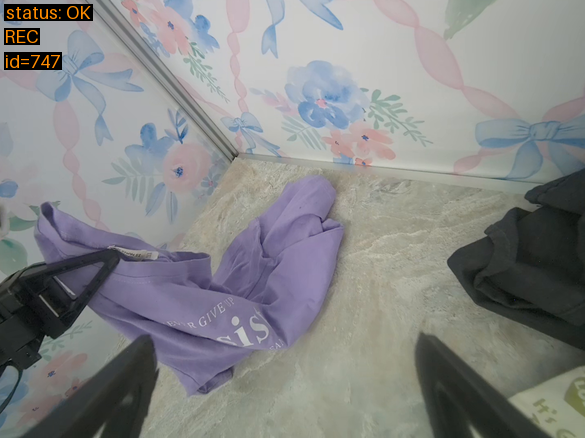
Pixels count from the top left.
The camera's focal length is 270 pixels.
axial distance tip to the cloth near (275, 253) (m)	0.34
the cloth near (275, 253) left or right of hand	left
